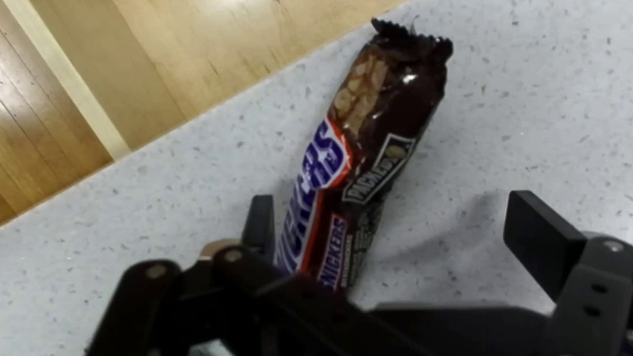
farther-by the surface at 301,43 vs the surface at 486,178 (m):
0.128
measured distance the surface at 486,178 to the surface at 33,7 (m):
0.231
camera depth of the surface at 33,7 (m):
0.216
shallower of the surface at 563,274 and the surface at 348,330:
surface at 348,330
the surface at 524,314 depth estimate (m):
0.098
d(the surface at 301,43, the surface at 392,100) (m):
0.186
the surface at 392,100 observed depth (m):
0.134
